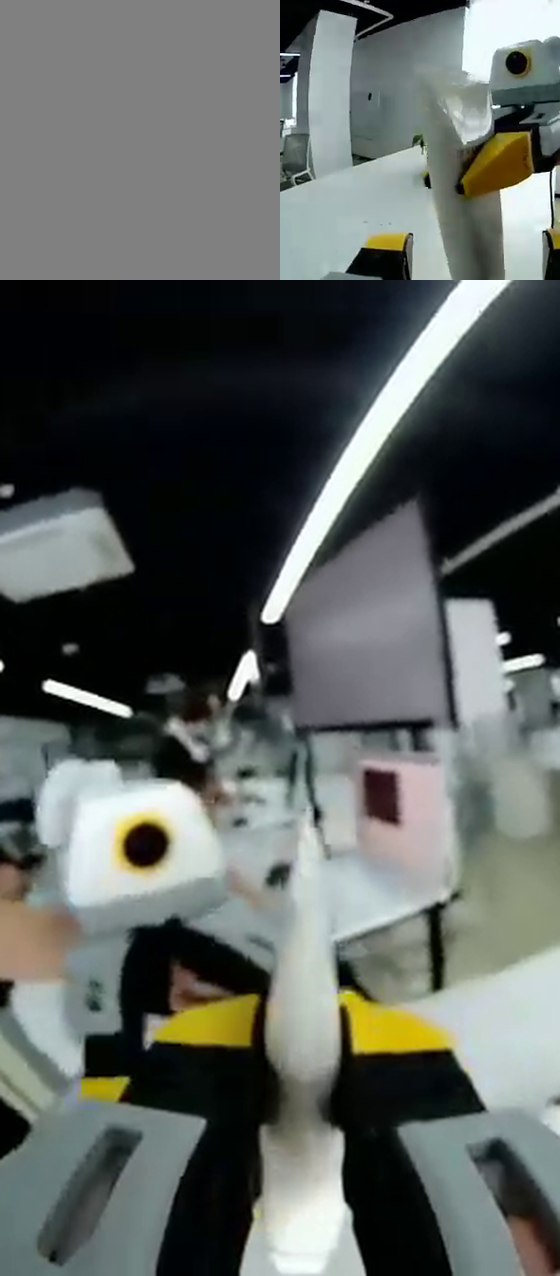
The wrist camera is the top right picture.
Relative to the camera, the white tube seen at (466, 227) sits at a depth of 8.9 cm.
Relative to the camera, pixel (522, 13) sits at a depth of 193.2 cm.
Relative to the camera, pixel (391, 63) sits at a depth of 323.1 cm.
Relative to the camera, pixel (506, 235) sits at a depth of 52.3 cm.
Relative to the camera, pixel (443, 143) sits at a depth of 8.5 cm.
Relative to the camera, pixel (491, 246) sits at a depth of 9.5 cm.
